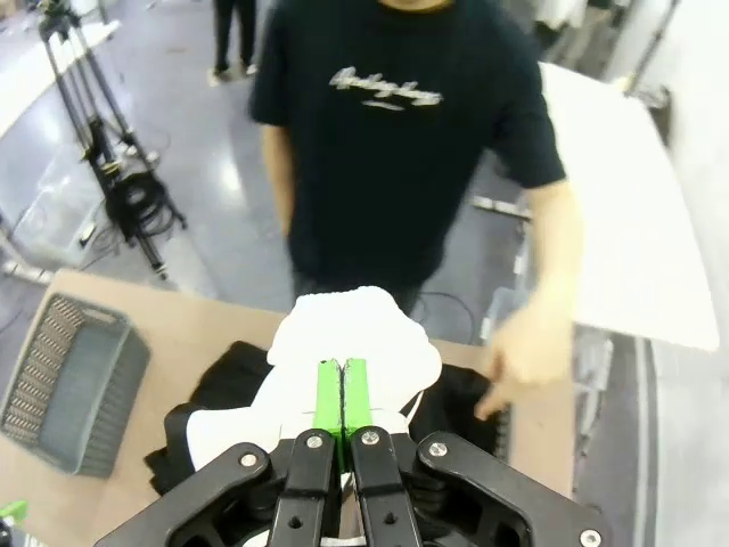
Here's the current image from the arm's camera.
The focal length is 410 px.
Input: How much farther from the camera is pixel (722, 271) than pixel (128, 432) (feet)?
Output: 2.1 feet.
Input: How much farther from the camera is pixel (465, 209) than pixel (337, 158) (feet)?
Output: 4.8 feet.
Input: How much farther from the camera is pixel (154, 17) than pixel (38, 245) (feet)?
Output: 4.9 feet.
Input: Any idea how far pixel (128, 432) is from pixel (154, 17) (feet)?
Output: 13.9 feet.
Input: If I'm looking through this camera, how far away is pixel (190, 385) (feet)?
Output: 2.3 feet.
Input: I'd like to know the distance between pixel (722, 271) and pixel (38, 245). Report lengths in feet.
Output: 10.7 feet.
